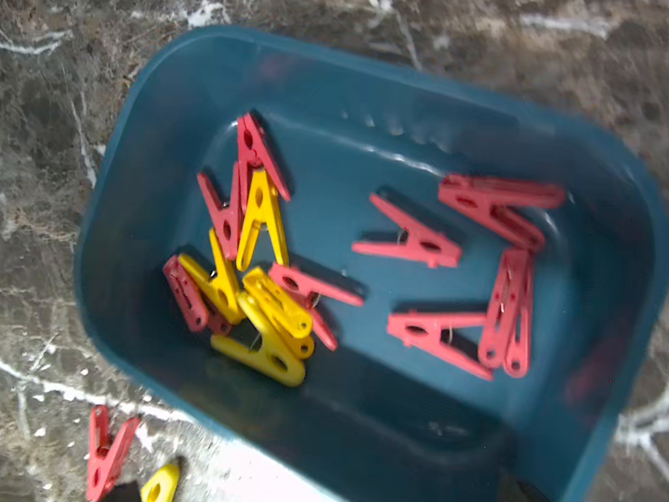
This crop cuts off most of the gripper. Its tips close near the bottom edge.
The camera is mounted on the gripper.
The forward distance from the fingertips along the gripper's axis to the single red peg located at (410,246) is 135 mm.
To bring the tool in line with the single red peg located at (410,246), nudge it right.
